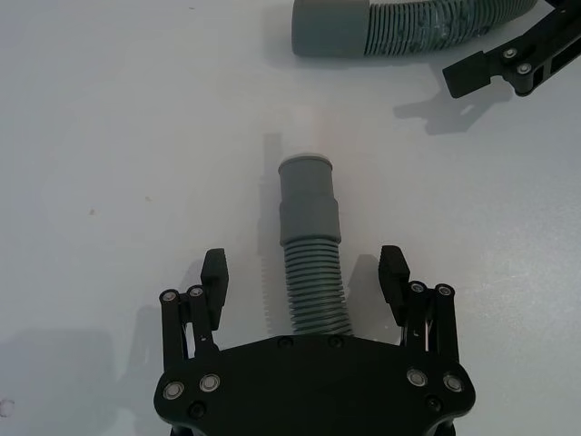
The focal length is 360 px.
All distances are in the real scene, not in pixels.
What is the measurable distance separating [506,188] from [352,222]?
8.5 centimetres

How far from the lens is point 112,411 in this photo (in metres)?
0.157

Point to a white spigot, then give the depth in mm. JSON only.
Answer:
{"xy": [308, 195], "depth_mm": 154}

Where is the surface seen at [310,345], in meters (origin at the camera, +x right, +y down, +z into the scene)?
(0.006, 0.036, 0.103)

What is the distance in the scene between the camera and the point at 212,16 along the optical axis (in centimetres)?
21.2

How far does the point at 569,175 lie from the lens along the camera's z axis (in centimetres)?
19.2

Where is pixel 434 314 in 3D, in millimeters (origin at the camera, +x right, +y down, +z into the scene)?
(52, 34, 128)

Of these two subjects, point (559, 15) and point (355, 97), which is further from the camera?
point (355, 97)

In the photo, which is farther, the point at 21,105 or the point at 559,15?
the point at 21,105

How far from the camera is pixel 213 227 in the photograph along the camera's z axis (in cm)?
17.7

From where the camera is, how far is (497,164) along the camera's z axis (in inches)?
7.48

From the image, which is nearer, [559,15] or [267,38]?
[559,15]

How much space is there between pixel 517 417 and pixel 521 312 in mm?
46

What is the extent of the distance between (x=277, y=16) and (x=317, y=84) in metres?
0.054

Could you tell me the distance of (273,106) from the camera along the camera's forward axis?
7.68 inches

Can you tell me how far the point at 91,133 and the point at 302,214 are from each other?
0.126 meters

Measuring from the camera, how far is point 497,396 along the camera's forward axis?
15.4 cm

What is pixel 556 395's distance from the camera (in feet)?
0.516
